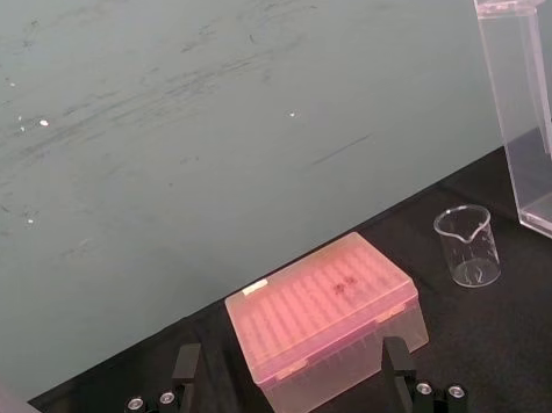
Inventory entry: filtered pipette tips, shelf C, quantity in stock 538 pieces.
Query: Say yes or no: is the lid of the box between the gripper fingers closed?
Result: Yes, the lid of that box is closed.
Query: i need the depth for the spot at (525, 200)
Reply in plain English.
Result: Depth: 34.9cm.
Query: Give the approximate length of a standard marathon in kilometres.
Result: A standard marathon is about 42.2 kilometres long.
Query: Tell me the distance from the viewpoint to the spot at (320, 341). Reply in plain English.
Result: Maybe 29.3cm.
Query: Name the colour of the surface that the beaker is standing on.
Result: The surface under the beaker is black.
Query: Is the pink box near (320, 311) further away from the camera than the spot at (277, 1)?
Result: nope
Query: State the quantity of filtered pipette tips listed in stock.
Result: The entry lists 538 pieces in stock.
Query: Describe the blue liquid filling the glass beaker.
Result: There is no blue liquid in the beaker; it looks empty.
